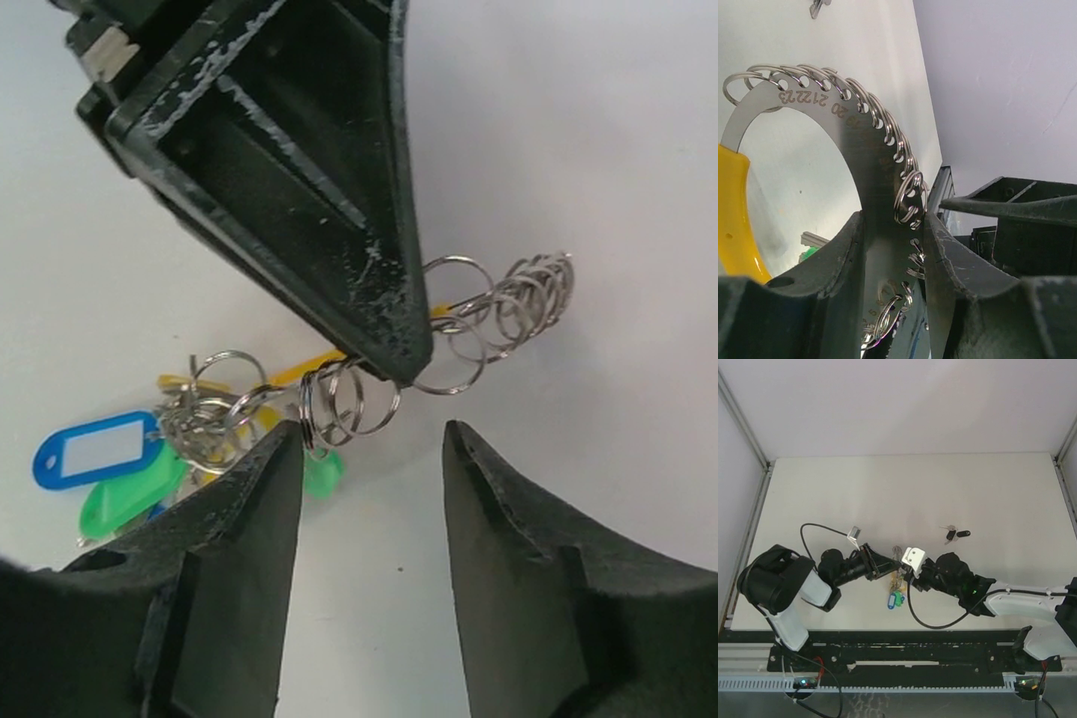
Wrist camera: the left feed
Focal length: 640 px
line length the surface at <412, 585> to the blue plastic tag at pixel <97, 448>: 12.5 cm.
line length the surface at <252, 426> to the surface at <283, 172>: 9.8 cm.
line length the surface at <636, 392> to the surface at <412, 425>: 10.9 cm.
